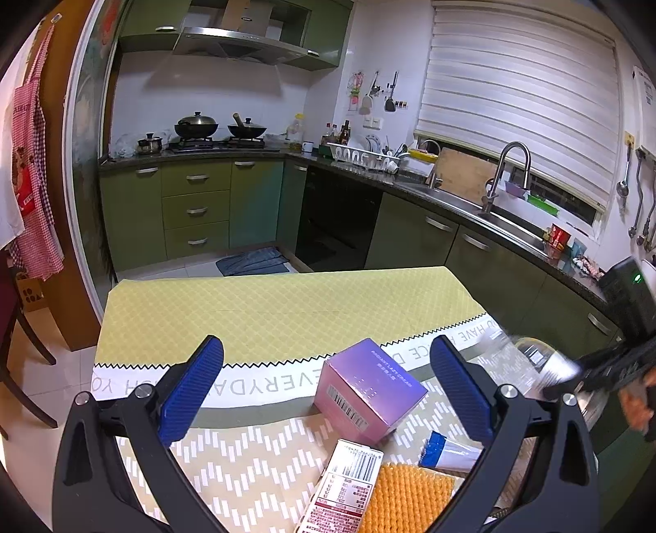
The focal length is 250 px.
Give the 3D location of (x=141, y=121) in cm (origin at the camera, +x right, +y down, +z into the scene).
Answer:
(-132.9, -105.7, 121.8)

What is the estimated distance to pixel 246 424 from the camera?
7.68 inches

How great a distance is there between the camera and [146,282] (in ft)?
0.988

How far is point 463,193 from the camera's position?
1.241 meters

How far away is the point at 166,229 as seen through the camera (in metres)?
1.342

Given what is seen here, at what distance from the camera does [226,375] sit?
23.7 centimetres

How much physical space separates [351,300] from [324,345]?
96mm

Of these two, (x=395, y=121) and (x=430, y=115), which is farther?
(x=395, y=121)

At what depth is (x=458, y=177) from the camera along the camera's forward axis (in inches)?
50.16

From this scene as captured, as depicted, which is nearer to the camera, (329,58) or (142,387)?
(142,387)

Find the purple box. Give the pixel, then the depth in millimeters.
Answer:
(369, 386), 177 millimeters

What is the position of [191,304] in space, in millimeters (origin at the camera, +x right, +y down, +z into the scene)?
(-178, 47, 299)

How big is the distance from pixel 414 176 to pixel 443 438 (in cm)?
159.0

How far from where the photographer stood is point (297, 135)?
2.123 meters

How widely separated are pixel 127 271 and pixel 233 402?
1.625 meters

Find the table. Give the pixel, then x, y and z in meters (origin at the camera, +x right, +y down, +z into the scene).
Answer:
(262, 311), at (-0.083, 0.056, 0.323)

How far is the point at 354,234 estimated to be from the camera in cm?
132.9

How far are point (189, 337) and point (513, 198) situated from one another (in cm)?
153.4

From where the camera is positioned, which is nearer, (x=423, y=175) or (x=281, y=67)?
(x=423, y=175)
